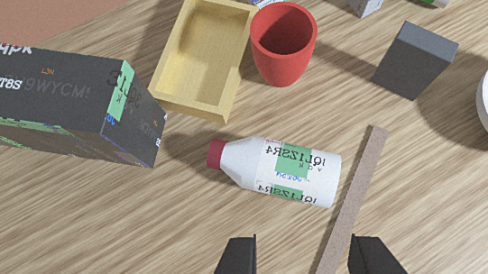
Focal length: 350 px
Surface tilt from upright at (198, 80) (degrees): 90 deg
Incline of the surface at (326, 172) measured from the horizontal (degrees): 2 deg
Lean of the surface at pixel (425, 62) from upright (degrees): 0 deg
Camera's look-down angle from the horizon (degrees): 72 deg
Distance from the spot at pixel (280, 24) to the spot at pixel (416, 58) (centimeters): 13.9 centimetres
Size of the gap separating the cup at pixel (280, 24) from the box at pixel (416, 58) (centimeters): 7.2 centimetres
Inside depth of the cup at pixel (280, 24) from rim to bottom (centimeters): 7.9 centimetres
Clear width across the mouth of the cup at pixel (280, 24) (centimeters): 5.5 centimetres
